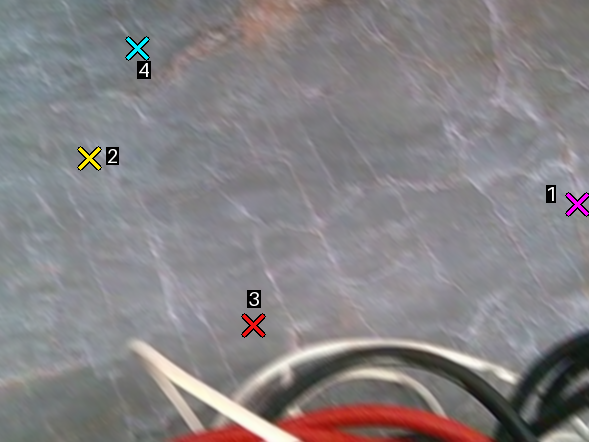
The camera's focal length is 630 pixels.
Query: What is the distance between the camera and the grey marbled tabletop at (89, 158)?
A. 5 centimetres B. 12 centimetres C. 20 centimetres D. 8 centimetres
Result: B
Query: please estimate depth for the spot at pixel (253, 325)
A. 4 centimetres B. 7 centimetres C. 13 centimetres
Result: C
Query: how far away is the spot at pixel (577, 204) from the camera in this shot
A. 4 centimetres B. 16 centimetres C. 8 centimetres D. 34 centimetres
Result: B
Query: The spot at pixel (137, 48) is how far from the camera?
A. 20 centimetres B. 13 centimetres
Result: B
